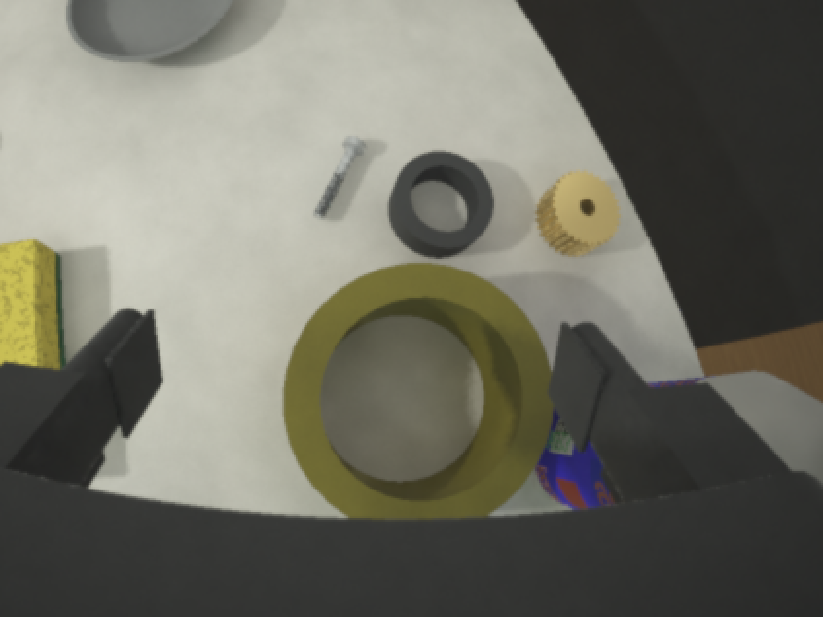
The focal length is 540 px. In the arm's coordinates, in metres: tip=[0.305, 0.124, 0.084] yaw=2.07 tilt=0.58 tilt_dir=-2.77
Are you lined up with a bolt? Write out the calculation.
Bolt: pixel (339, 174)
Going straight down, the gripper lands at: (334, 374)
Gap right in the image ~ -0.002 m
Gap up in the image ~ 0.092 m
Image right, in the arm's axes = (cos(yaw), sin(yaw)) = (cos(2.07), sin(2.07)) = (-0.479, 0.878)
Image up, in the arm's axes = (-sin(yaw), cos(yaw)) = (-0.878, -0.479)
Move = gap right * image right + gap up * image up = -0.002 * (-0.479, 0.878) + 0.092 * (-0.878, -0.479) = (-0.080, -0.046) m
Goal = tip + move = (0.305, 0.124) + (-0.080, -0.046) = (0.225, 0.078) m
Length of the move = sqrt((-0.080)**2 + (-0.046)**2) = 0.092 m
Lined up (within 0.02 m)? 0.092 >= 0.02, so no
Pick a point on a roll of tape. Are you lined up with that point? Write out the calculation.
Roll of tape: pixel (497, 362)
Going straight down, the gripper lands at: (334, 374)
Gap right in the image ~ 0.066 m
Gap up in the image ~ 0.004 m
Image right, in the arm's axes = (cos(yaw), sin(yaw)) = (cos(2.07), sin(2.07)) = (-0.479, 0.878)
Image up, in the arm's axes = (-sin(yaw), cos(yaw)) = (-0.878, -0.479)
Move = gap right * image right + gap up * image up = 0.066 * (-0.479, 0.878) + 0.004 * (-0.878, -0.479) = (-0.035, 0.056) m
Goal = tip + move = (0.305, 0.124) + (-0.035, 0.056) = (0.270, 0.180) m
Length of the move = sqrt((-0.035)**2 + 0.056**2) = 0.066 m
Lined up (within 0.02 m)? 0.066 >= 0.02, so no
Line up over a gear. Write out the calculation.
Gear: pixel (567, 217)
Going straight down, the gripper lands at: (334, 374)
Gap right in the image ~ 0.106 m
Gap up in the image ~ 0.073 m
Image right, in the arm's axes = (cos(yaw), sin(yaw)) = (cos(2.07), sin(2.07)) = (-0.479, 0.878)
Image up, in the arm's axes = (-sin(yaw), cos(yaw)) = (-0.878, -0.479)
Move = gap right * image right + gap up * image up = 0.106 * (-0.479, 0.878) + 0.073 * (-0.878, -0.479) = (-0.115, 0.058) m
Goal = tip + move = (0.305, 0.124) + (-0.115, 0.058) = (0.190, 0.182) m
Length of the move = sqrt((-0.115)**2 + 0.058**2) = 0.129 m
Lined up already (within 0.02 m)? 0.129 >= 0.02, so no
